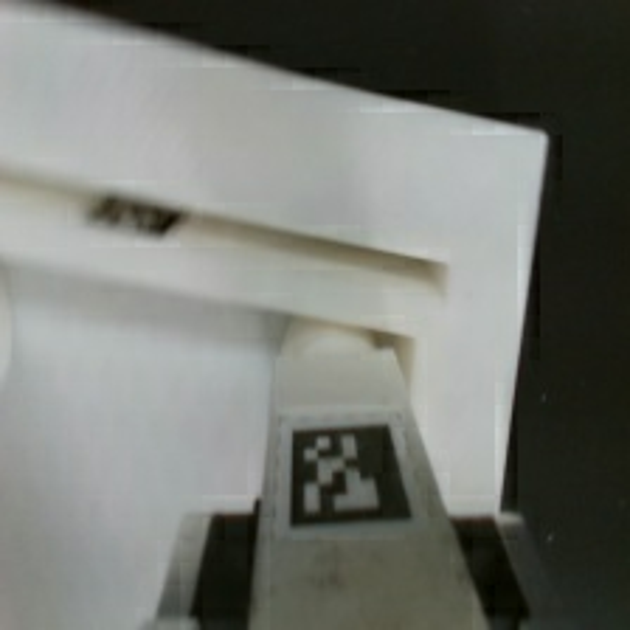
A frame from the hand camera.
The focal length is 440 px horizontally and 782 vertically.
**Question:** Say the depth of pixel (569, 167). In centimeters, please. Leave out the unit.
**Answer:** 13.8

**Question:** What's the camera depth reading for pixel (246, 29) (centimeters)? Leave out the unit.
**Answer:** 13.1

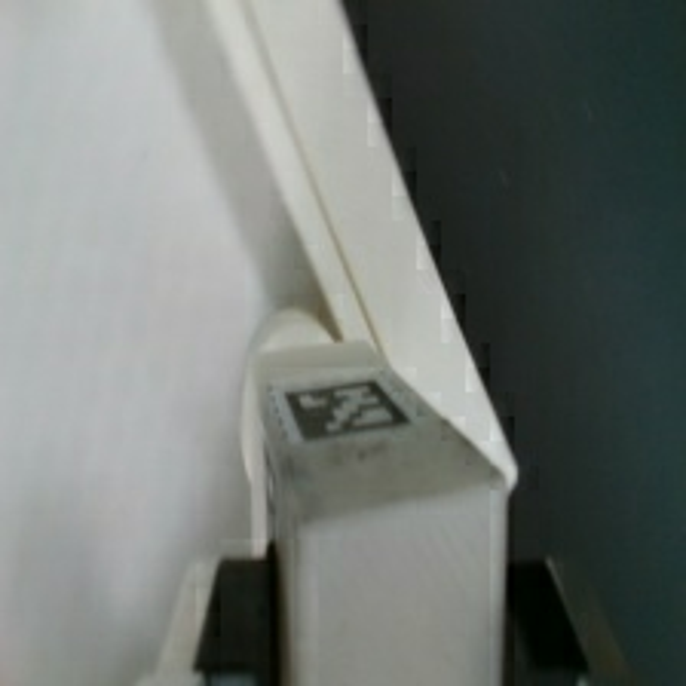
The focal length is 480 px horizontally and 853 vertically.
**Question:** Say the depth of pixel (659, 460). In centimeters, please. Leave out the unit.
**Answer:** 19.2

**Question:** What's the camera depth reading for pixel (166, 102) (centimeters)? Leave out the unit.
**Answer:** 14.6

